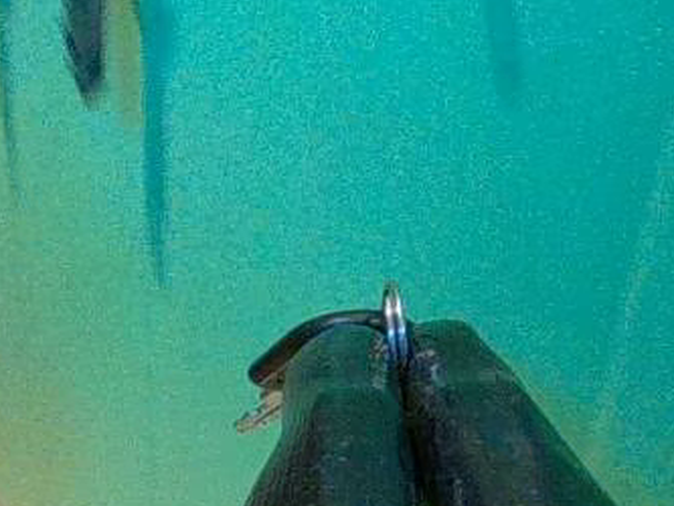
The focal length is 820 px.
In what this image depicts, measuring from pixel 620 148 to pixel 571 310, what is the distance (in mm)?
22

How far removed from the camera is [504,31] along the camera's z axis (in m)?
0.108

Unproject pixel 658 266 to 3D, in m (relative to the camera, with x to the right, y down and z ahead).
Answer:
(0.038, 0.002, 0.097)

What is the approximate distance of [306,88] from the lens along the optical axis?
14.2 cm

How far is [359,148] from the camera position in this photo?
0.440 feet

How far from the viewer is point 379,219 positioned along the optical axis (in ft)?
0.438

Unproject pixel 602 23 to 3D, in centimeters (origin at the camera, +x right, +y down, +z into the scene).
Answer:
(3.1, -2.7, 9.7)

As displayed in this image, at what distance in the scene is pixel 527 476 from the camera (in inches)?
2.67

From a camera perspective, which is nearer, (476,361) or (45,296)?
(476,361)

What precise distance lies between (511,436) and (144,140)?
14.0 centimetres

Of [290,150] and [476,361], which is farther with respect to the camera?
[290,150]

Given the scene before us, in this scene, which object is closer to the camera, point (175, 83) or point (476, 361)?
point (476, 361)

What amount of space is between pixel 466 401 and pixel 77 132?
0.170m

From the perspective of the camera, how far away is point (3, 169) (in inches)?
10.95

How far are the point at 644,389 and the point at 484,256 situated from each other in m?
0.029

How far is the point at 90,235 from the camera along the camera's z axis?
228 mm

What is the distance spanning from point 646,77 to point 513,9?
21 millimetres

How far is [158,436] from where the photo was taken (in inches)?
8.56

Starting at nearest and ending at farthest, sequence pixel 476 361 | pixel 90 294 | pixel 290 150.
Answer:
pixel 476 361 → pixel 290 150 → pixel 90 294

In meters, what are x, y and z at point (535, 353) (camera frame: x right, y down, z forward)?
(0.027, 0.014, 0.112)

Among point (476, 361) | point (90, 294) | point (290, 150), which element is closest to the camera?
point (476, 361)

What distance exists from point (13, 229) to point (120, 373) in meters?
0.083

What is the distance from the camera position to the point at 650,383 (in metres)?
0.100
